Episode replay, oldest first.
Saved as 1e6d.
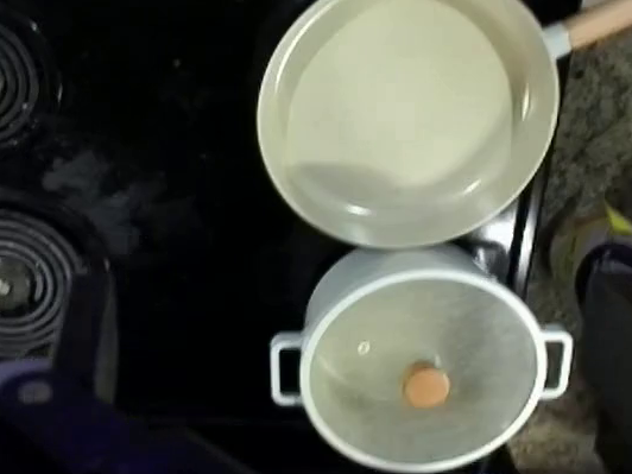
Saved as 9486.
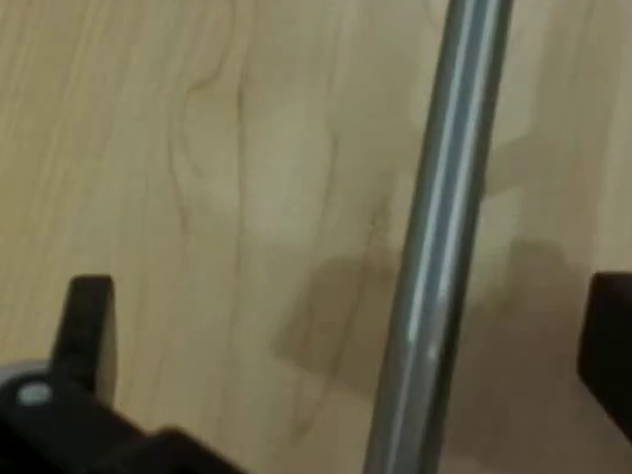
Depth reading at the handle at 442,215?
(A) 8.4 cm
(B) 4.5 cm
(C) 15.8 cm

C

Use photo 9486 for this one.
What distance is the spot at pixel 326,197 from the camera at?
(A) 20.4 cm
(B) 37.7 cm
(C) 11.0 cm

A

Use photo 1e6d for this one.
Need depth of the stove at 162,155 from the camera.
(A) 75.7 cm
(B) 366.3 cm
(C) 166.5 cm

A

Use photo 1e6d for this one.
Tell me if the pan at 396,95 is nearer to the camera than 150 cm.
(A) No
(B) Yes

B

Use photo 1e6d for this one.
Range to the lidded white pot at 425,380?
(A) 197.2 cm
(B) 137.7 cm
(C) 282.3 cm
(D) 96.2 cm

D

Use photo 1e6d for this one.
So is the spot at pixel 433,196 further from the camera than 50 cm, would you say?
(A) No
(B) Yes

B

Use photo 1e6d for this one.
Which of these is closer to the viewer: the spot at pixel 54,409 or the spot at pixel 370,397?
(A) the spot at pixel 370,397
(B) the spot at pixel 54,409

B

